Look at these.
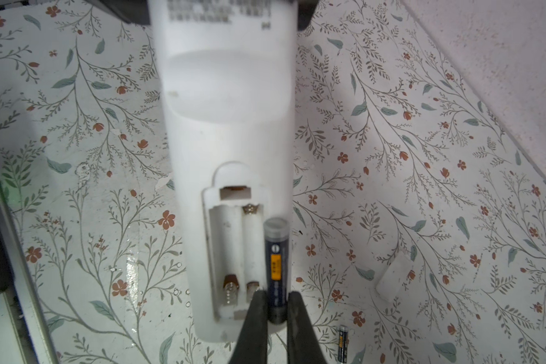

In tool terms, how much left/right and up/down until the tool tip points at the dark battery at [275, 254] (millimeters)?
right: 0 mm and up: 27 mm
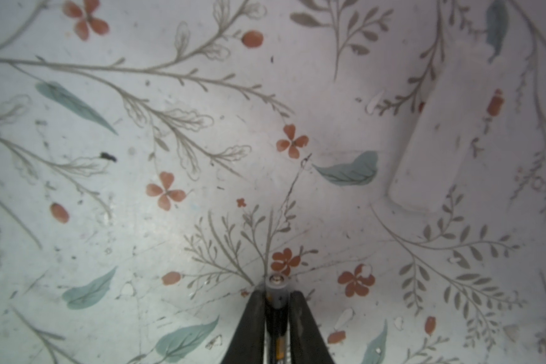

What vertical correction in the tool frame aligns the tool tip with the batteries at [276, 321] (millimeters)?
down: 3 mm
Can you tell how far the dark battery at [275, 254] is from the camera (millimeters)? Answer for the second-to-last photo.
roughly 83 mm
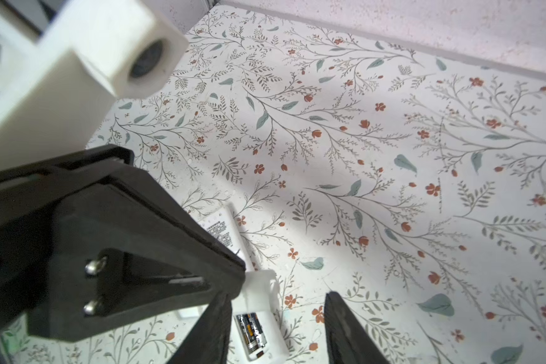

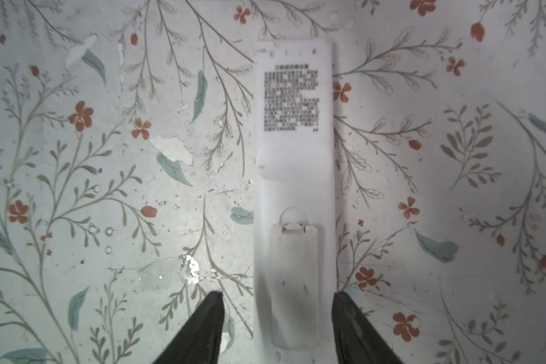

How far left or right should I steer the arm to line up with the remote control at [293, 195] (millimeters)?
right: 10 mm
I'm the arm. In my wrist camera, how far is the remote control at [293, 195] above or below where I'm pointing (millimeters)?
up: 28 mm
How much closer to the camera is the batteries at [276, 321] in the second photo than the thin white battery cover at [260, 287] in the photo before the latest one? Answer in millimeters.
27 mm
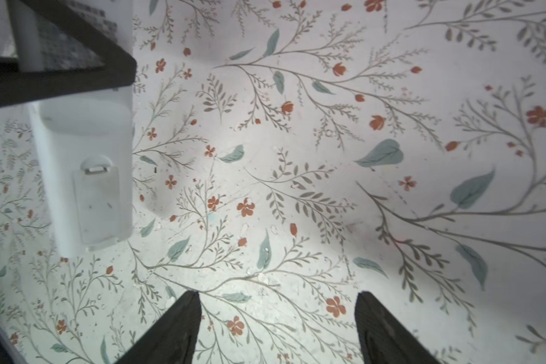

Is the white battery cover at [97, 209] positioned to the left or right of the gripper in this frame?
left
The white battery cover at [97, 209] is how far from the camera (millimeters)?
roughly 156 mm
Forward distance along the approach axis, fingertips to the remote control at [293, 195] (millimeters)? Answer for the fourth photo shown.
roughly 42 mm
